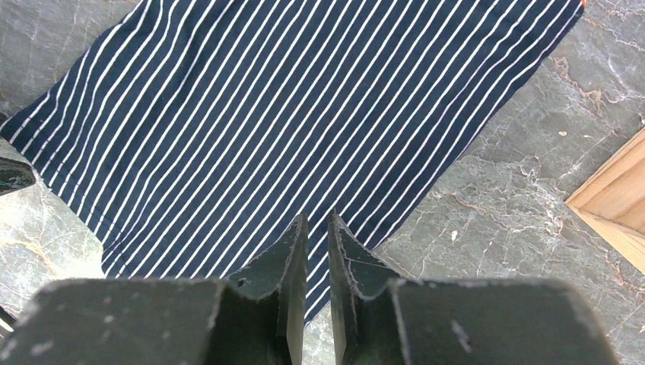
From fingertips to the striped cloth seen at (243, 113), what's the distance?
~7.1 cm.

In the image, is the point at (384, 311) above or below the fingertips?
Below.

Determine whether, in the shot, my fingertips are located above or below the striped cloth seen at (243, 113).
Below.

